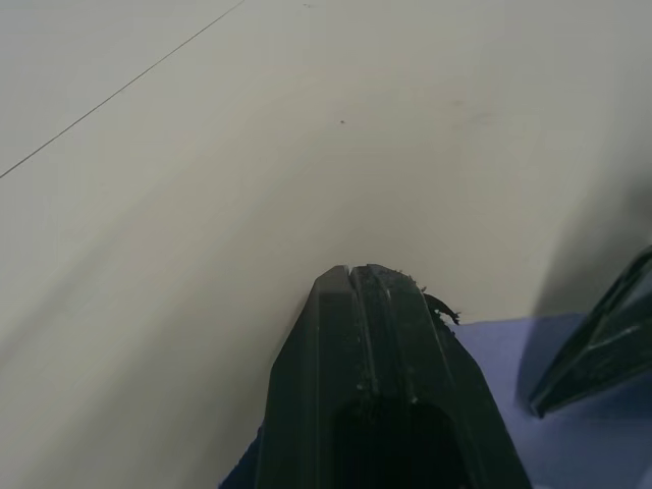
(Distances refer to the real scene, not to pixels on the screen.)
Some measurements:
distance the spot at <420, 339> and the spot at <584, 361>
About 1.6 inches
Which one is more in the foreground, the spot at <616, 289> or the spot at <334, 331>?
The spot at <334, 331>
How far off is the spot at <616, 289> from the spot at <259, 260>?
About 3.3 inches
What's the z-distance of the spot at <259, 260> from the camera?
About 4.1 inches
From the camera, how far is the spot at <513, 365>?
About 3.4 inches
